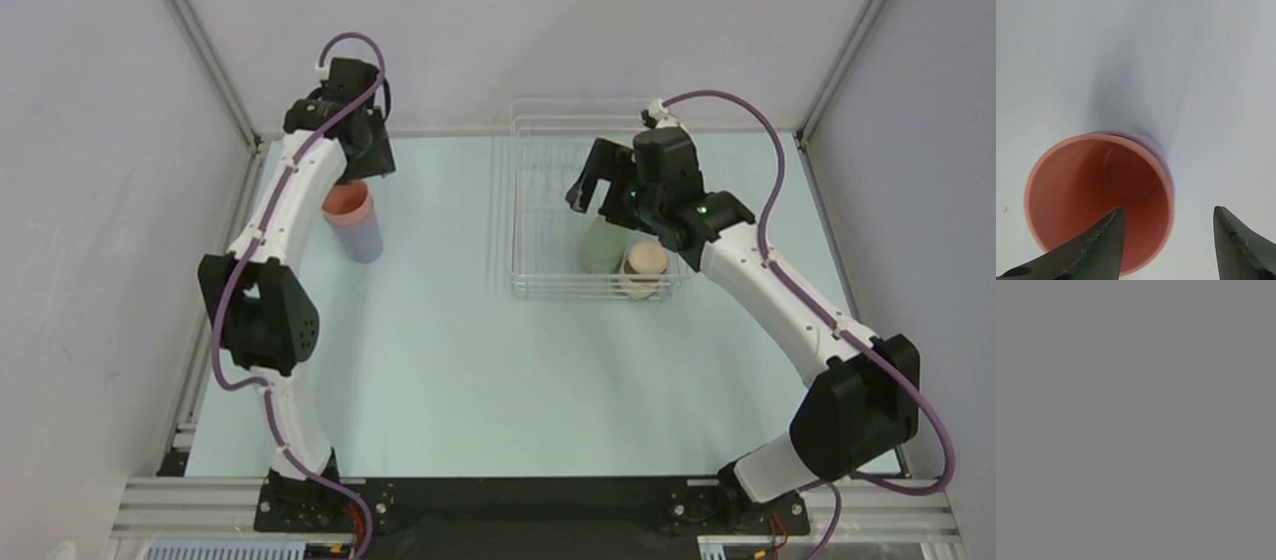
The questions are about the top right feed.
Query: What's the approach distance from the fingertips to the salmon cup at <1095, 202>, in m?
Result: 0.072 m or so.
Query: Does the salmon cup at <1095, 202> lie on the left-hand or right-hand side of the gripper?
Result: It's left for the salmon cup at <1095, 202>.
